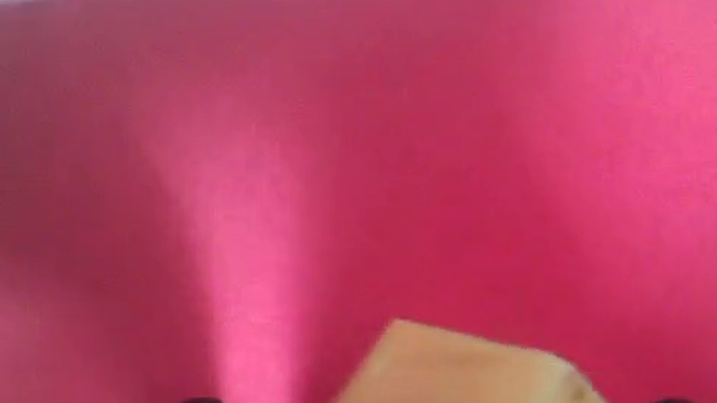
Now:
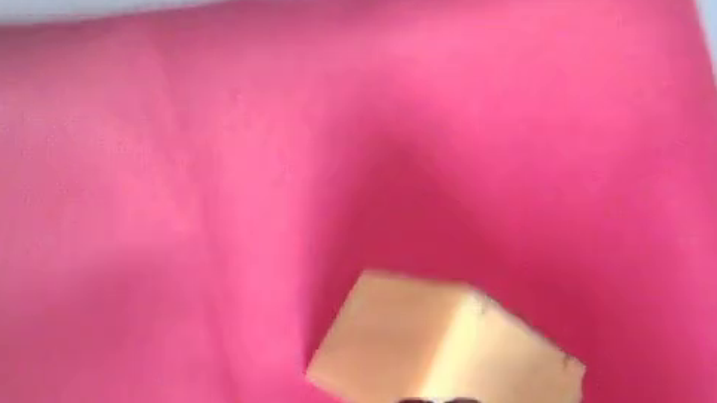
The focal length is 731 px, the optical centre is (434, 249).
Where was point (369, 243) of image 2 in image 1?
[405, 285]
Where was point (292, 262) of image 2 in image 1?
[299, 313]
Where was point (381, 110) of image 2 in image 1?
[420, 105]
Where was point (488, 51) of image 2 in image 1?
[562, 25]
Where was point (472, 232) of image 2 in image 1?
[543, 269]
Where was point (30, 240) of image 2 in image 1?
out of view
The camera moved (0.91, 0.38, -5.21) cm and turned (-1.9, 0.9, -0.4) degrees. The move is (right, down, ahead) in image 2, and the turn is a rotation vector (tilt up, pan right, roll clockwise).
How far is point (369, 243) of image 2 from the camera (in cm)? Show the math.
Same point in image 1: (405, 285)
Lens distortion: small
With the camera's turn undone = (405, 285) rotated by (1.9, -0.9, 0.4) degrees = (393, 261)
Disparity in x = 393 − 369 = 24 px
Pixels from centre = 393 − 434 = -41 px
Depth = (focal length × move right − pixels from centre × move ahead) / disparity = (731 × 0.91 − (-41) × (-5.21)) / 24 = (665.21 − 213.61) / 24 = 451.6 / 24 = 18.8 cm
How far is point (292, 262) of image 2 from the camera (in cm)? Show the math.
Same point in image 1: (299, 313)
Lens distortion: small
With the camera's turn undone = (299, 313) rotated by (1.9, -0.9, 0.4) degrees = (287, 288)
Disparity in y = 288 − 262 = 26 px
Pixels from centre = 288 − 249 = 39 px
Depth = (focal length × move down − pixels from centre × move ahead) / disparity = (731 × 0.38 − 39 × (-5.21)) / 26 = (277.78 − (-203.19)) / 26 = 480.97 / 26 = 18.5 cm
